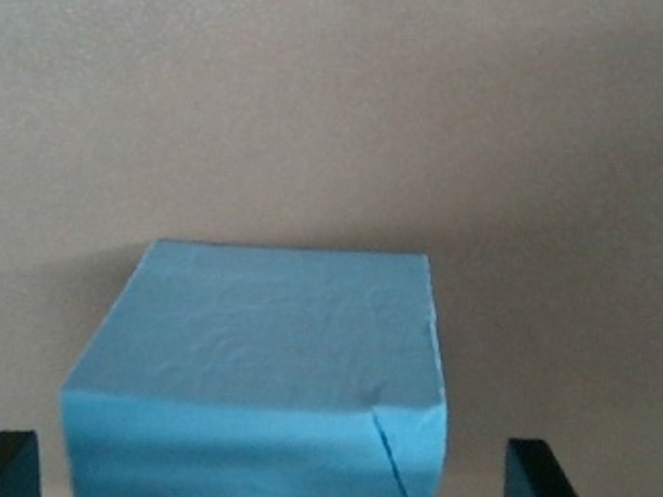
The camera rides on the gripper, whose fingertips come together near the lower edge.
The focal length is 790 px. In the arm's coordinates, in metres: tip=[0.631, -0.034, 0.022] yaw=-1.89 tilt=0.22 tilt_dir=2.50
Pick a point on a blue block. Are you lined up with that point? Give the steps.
Blue block: pixel (256, 416)
Spot straight below the gripper: (272, 484)
Offset right in the picture ≈ 0.005 m (measured parallel to the ground, though from here the point appears left of the landing spot)
Offset up in the picture ≈ 0.043 m
Picture right, in the arm's axes = (cos(yaw), sin(yaw)) = (cos(-1.89), sin(-1.89)) = (-0.314, -0.949)
Picture up, in the arm's axes = (-sin(yaw), cos(yaw)) = (0.949, -0.314)
Move = offset right × picture right + offset up × picture up = 0.005 × (-0.314, -0.949) + 0.043 × (0.949, -0.314) = (0.039, -0.018) m
Target = tip + move = (0.631, -0.034) + (0.039, -0.018) = (0.670, -0.052) m
Distance to move = √(0.039² + (-0.018)²) = 0.043 m
Lined up (within 0.02 m)? 0.043 ≥ 0.02, so no
